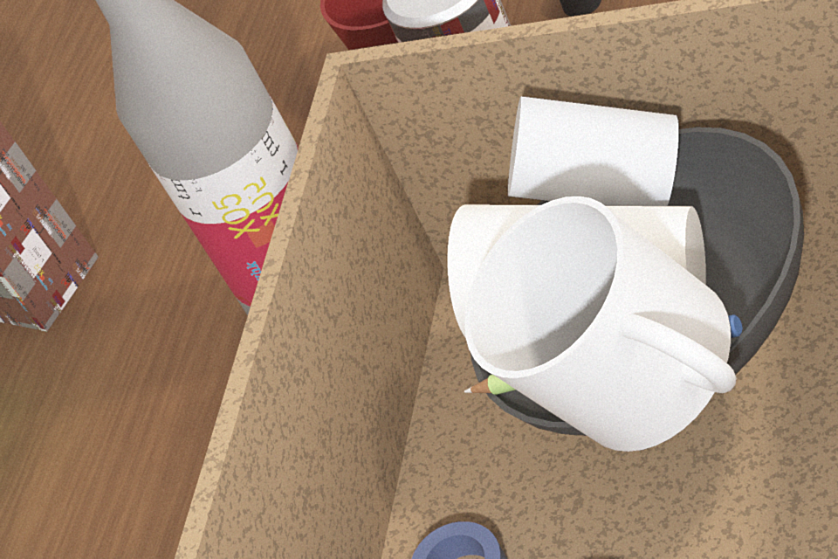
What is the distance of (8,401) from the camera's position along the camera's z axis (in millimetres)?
1074

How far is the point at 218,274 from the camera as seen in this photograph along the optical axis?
108.3 centimetres

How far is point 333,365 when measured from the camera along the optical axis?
0.855 meters

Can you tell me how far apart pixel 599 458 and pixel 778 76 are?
0.706 feet

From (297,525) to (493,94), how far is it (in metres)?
0.251

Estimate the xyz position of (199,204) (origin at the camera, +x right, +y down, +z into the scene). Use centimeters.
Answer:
(-11.9, -4.1, 92.5)

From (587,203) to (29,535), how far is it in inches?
17.56

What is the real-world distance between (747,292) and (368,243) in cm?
20.8

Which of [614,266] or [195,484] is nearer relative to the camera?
[614,266]

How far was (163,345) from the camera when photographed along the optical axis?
1058 mm

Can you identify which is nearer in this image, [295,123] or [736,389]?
[736,389]

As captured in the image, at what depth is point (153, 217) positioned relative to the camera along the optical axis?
114.3cm

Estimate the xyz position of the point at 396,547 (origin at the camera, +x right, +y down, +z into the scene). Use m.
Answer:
(-0.012, 0.140, 0.891)

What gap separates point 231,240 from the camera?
37.18 inches

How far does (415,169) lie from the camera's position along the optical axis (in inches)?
37.42

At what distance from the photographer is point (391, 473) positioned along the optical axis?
0.912 metres

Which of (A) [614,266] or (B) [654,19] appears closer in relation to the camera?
(A) [614,266]
